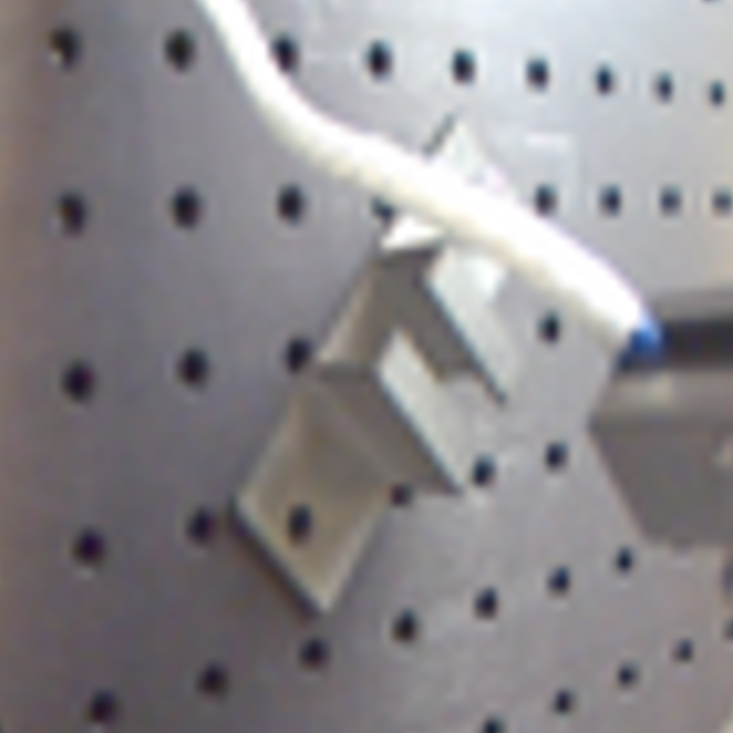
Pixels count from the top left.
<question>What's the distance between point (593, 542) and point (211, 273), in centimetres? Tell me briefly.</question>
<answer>About 11.9 centimeters apart.</answer>
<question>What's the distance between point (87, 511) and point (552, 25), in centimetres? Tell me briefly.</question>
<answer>About 14.8 centimeters apart.</answer>
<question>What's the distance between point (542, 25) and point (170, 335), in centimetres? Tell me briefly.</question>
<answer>About 11.6 centimeters apart.</answer>
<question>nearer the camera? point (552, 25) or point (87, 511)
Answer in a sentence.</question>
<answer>I'd say point (87, 511).</answer>
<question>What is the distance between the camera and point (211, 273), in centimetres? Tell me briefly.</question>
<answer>About 21.8 centimeters from the camera.</answer>
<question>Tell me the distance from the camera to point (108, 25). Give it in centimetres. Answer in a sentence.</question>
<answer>It's roughly 20.5 centimeters from the lens.</answer>
